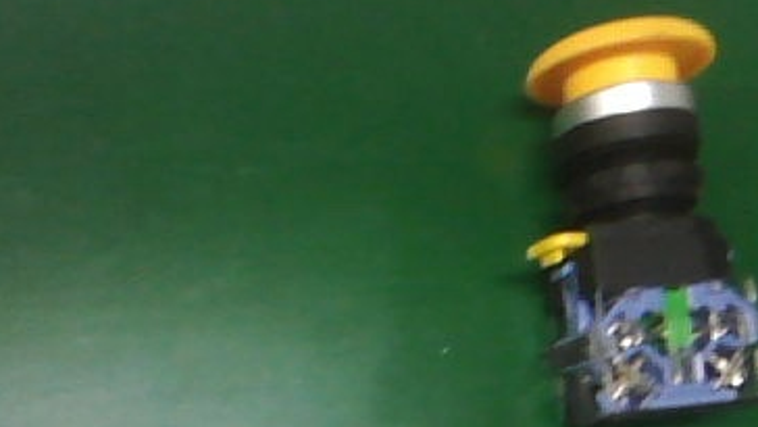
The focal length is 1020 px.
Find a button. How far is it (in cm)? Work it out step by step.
Location: (644, 246)
Edges: (597, 25), (673, 414)
Span in the image = √((673 − 597)² + (414 − 25)²) = 396 px
Actual span ≈ 8.2 cm
Distance = focal length × actual span / span in the image = 1020 × 8.2 / 396 = 21.1 cm
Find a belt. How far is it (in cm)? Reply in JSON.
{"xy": [144, 215], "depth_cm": 21.7}
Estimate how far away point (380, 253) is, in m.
0.225
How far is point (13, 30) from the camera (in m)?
0.220
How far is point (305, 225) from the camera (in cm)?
22.3
